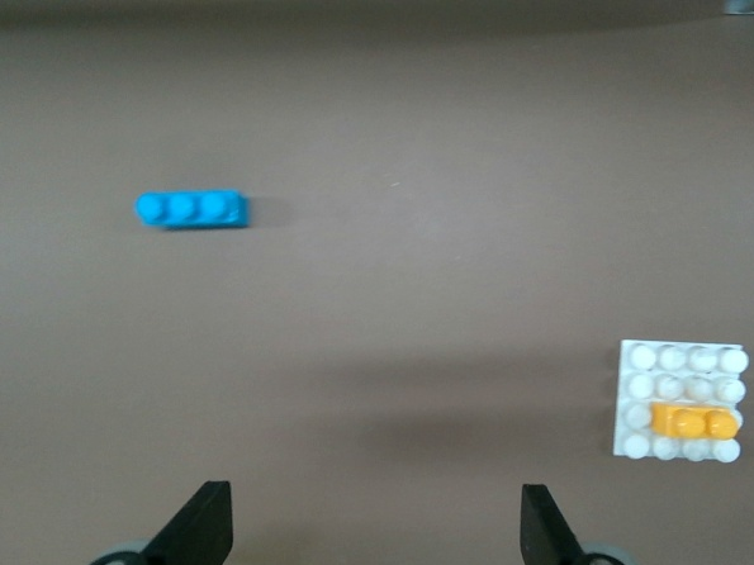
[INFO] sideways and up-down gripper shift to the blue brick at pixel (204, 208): 0.192 meters left / 0.134 meters up
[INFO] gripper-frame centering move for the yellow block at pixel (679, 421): 0.277 meters right / 0.076 meters down
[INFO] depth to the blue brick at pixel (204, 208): 0.482 meters
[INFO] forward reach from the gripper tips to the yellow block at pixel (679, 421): 0.313 meters
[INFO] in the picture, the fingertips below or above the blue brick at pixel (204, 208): below
